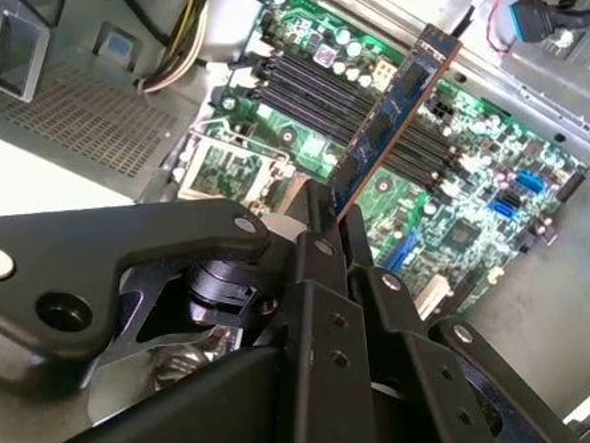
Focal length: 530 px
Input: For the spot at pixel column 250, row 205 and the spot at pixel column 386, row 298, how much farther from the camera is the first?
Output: 25.1 cm
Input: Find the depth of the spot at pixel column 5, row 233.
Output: 7.6 cm
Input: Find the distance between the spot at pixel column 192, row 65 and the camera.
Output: 33.8 cm
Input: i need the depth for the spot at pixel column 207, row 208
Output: 11.1 cm
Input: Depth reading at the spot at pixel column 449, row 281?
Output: 40.1 cm
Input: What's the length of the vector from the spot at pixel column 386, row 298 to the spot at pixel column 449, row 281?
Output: 30.3 cm
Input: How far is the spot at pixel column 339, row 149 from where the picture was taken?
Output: 35.3 cm
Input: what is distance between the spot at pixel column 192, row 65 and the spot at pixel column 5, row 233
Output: 28.1 cm
